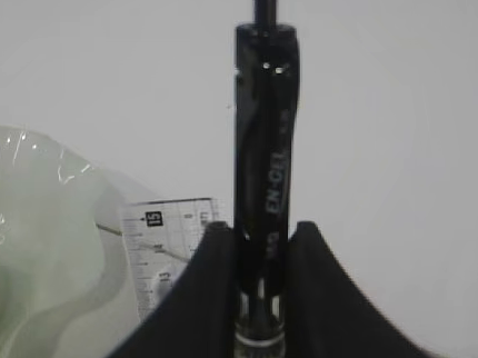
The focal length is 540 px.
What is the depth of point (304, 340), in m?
0.086
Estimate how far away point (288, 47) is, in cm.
10.1
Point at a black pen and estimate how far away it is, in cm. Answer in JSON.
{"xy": [267, 45], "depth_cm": 9.9}
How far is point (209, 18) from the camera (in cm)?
63.9
